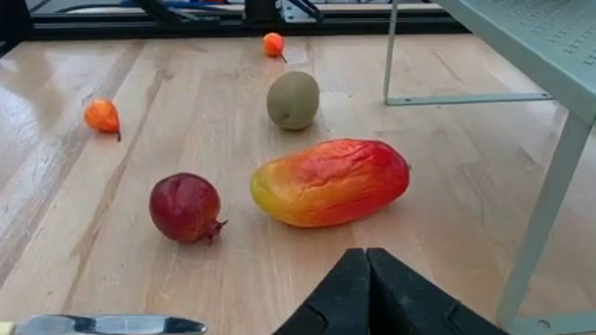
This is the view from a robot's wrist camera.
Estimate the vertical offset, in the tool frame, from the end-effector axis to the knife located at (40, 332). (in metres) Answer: Down by 0.113 metres
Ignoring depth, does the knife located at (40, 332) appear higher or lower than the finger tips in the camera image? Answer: Lower
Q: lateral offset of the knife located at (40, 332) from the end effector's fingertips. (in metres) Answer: Left by 0.174 metres
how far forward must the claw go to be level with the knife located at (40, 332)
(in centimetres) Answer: 11.4 centimetres
